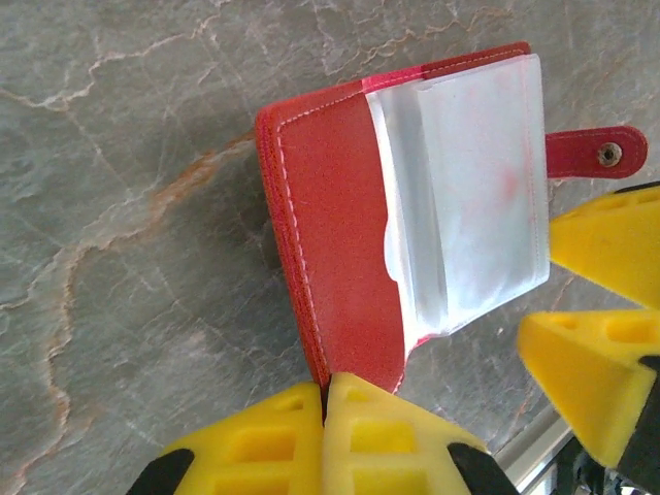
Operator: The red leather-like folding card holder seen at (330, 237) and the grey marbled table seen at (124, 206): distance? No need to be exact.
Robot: approximately 2 inches
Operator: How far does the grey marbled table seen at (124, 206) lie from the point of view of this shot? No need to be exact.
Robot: approximately 4 inches
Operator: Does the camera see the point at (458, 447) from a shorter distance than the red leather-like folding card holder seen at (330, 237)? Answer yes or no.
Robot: yes
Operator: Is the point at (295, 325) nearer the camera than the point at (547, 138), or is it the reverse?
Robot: the point at (295, 325)
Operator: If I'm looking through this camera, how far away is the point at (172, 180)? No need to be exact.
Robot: approximately 4 inches
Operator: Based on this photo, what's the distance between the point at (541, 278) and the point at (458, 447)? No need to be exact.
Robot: approximately 5 inches
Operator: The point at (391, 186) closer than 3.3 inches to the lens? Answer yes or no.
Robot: no
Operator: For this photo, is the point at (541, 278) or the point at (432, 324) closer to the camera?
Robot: the point at (432, 324)
